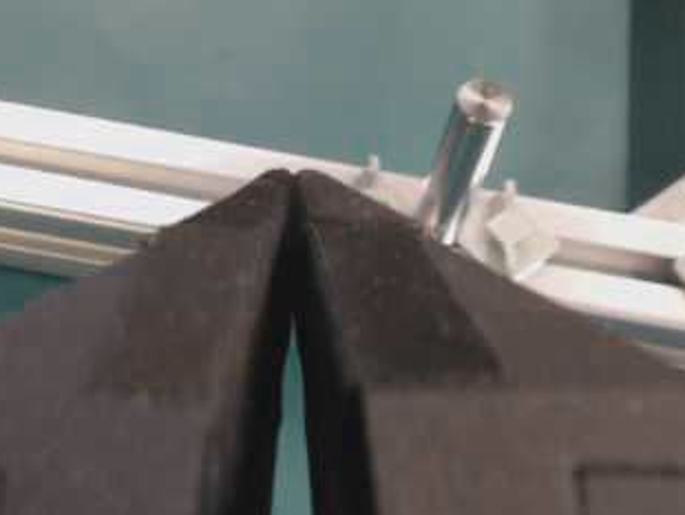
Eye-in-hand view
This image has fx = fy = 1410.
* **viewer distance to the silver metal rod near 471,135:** 12 in.
